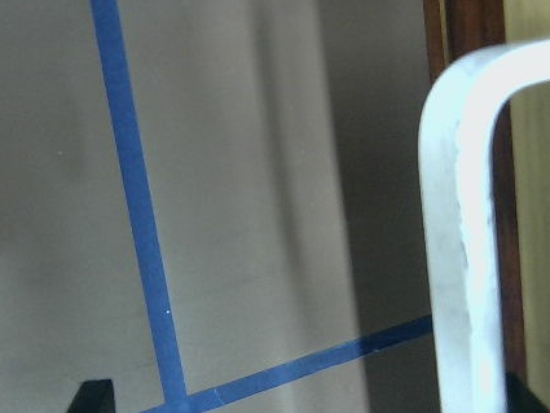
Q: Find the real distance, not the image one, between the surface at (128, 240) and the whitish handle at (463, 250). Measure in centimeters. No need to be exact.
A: About 15 centimeters apart.
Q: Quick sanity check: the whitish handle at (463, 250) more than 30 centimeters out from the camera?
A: no
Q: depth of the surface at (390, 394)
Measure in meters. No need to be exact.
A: 0.31 meters, roughly.
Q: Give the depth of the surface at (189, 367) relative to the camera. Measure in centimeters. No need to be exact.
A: Its depth is about 26 centimeters.
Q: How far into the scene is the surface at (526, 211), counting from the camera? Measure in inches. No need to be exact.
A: I'd estimate 6 inches.
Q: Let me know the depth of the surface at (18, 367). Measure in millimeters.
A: It's roughly 233 millimeters from the lens.
